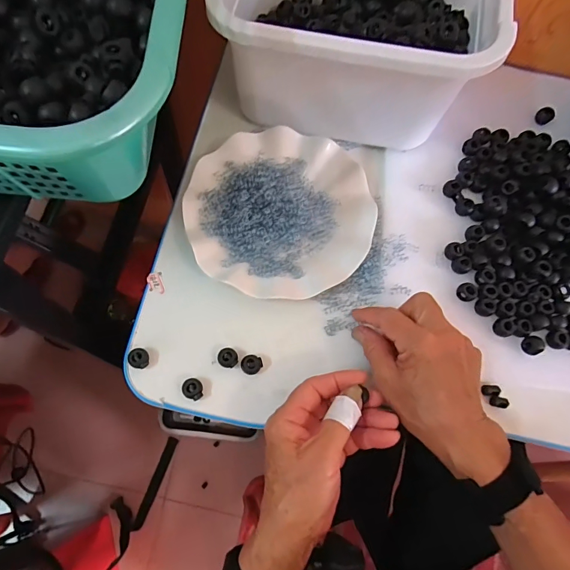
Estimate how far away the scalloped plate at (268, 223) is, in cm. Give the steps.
Edges: (182, 212), (377, 212)
Actual size ≈ 19.5 cm
Size in the image = 377 - 182 = 195 px
Focal length ≈ 380 px
Depth = focal length · actual size / size in the image = 380 · 19.5 / 195 = 38.0 cm
